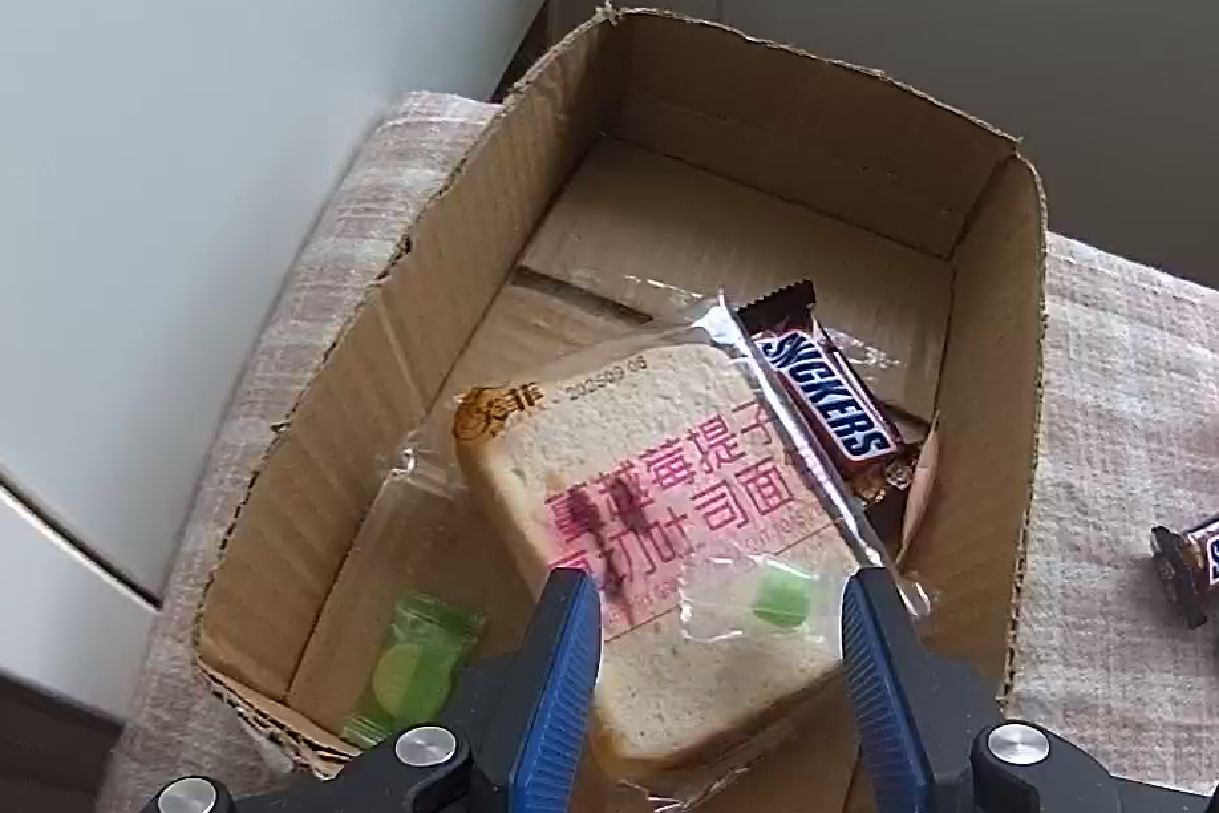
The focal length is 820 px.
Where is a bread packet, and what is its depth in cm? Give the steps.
Location: (652, 465)
Endpoints: (609, 343), (760, 754)
Apparent span = √((760 − 609)² + (754 − 343)²) = 438 px
Real span ≈ 11.2 cm
Depth = focal length × real span / apparent span = 820 × 11.2 / 438 = 21.0 cm
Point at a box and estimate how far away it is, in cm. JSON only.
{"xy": [667, 160], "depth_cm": 31.5}
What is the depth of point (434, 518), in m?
0.221
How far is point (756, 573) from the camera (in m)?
0.189
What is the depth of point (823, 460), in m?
0.209
